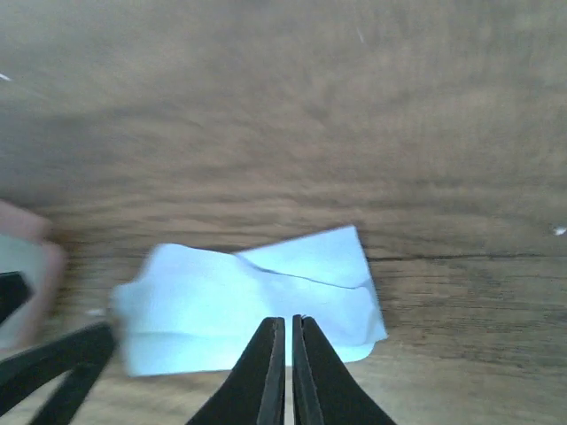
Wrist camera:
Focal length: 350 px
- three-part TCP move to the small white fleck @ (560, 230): 4.2 in to the right, 0.3 in up and 1.9 in forward
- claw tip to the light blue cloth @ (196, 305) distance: 4.0 in
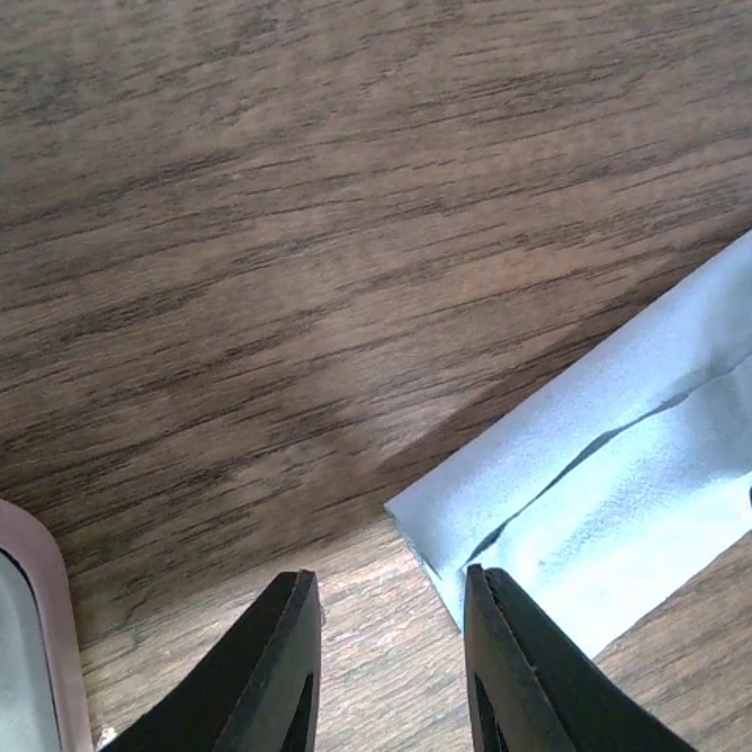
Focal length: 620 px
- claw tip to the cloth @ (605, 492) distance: 2.2 in
